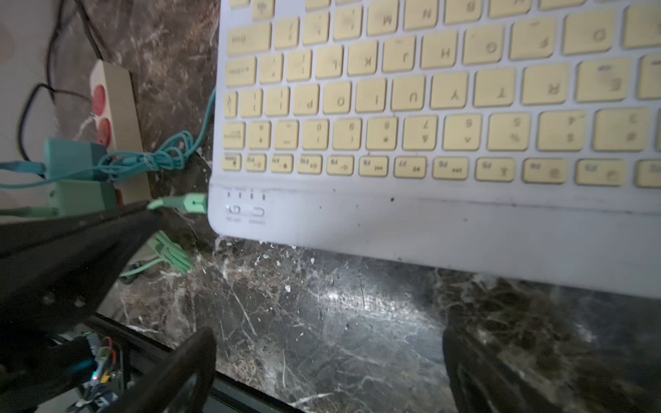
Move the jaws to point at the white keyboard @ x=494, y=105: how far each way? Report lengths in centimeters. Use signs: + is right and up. [6.7, 8.0]
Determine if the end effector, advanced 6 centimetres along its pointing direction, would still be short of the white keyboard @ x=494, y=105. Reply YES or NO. NO
